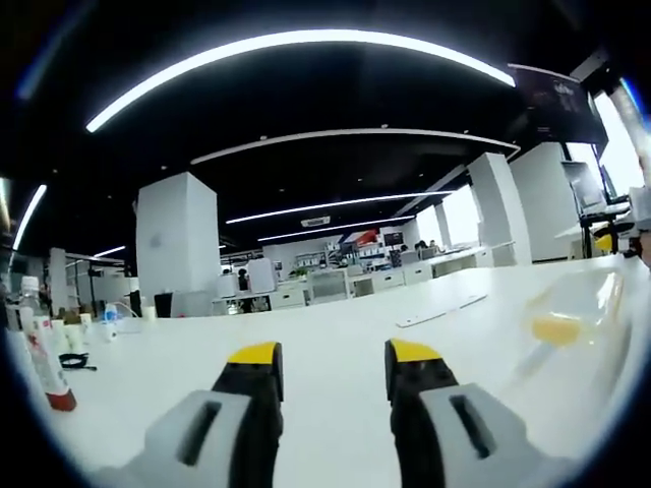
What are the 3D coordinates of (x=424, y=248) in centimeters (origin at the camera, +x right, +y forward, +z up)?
(222.1, 477.0, -14.6)

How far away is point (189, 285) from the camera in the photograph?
2.20m

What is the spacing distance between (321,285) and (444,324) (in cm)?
196.7

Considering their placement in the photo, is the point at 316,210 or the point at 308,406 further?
the point at 316,210

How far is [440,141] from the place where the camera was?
3.11 m

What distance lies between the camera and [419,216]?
5231mm

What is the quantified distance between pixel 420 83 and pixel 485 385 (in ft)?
9.25

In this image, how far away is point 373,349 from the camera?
0.37m

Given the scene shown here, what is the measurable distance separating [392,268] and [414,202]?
2.68m

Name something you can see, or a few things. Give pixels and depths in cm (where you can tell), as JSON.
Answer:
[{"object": "long white table", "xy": [337, 351], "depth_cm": 39.3}, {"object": "clear storage box", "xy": [576, 310]}, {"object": "black cable", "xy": [72, 360]}]

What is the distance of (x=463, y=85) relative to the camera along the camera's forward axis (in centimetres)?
181.2

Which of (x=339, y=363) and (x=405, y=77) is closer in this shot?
(x=339, y=363)

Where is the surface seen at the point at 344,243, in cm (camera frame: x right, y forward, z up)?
(30.9, 501.9, -2.4)

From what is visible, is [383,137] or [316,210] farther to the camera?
[316,210]

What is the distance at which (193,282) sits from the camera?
88.62 inches

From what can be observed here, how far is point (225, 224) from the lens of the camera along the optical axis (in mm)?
4720

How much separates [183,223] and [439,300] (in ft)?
9.41

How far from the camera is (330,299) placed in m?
2.31
